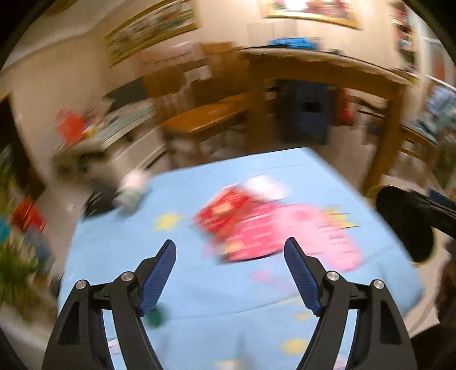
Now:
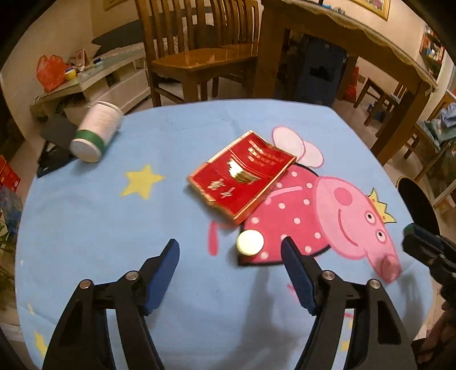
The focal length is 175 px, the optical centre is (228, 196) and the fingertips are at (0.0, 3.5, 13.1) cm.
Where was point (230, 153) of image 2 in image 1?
[221, 198]
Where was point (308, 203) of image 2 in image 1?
[275, 222]
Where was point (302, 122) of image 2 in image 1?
[277, 167]
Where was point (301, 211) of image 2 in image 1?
[269, 228]
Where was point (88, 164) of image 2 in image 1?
[127, 213]
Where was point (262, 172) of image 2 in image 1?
[242, 207]
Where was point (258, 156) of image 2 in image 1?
[241, 197]
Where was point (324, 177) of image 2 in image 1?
[289, 204]
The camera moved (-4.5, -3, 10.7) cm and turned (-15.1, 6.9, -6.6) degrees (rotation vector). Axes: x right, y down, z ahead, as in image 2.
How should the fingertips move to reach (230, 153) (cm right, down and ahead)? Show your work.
In image 1: (221, 198)
Lens distortion: small
With the camera's turn undone = (221, 198) rotated by (15.1, -6.9, 6.6) degrees = (202, 149)
Parallax in x = 202 - 230 = -28 px
Pixels from centre = 202 - 228 = -26 px
Depth = (focal length * move right - pixels from centre * move ahead) / parallax = (175 * (-4.5) - (-26) * 10.7) / (-28) = (-787.5 - (-278.2)) / (-28) = -509.3 / (-28) = 18.2 cm
Right of the camera = (x - centre x) * depth / focal length = (230 - 228) * 18.2 / 175 = 0.2 cm
Down from the camera = (y - centre y) * depth / focal length = (153 - 196) * 18.2 / 175 = -4.5 cm
Offset = (right, down, depth) - fingertips = (0.2, -4.5, 18.2) - (0.0, 3.5, 13.1) = (0.2, -8.0, 5.1) cm
Would closing now pinch that exact spot? no
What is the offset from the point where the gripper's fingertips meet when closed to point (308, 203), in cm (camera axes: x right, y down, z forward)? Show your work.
In image 1: (275, 222)
Lens distortion: too large to triangulate
Depth by eye: about 16.7 cm
Right of the camera: about 8.2 cm
Down from the camera: about 0.7 cm
Offset = (right, down, depth) - fingertips = (8.2, 0.7, 16.7) - (0.0, 3.5, 13.1) = (8.2, -2.8, 3.6) cm
Would closing now pinch that exact spot? no
